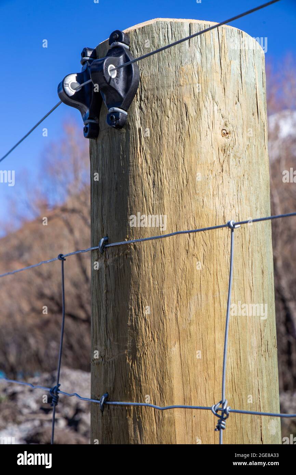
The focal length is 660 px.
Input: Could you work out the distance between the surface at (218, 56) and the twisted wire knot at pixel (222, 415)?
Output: The distance is about 39.5cm.
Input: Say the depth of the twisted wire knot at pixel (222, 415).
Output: Around 68.9cm.
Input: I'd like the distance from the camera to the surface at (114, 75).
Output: It's roughly 76.0cm from the lens.
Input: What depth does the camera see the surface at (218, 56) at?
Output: That's 75.1cm.
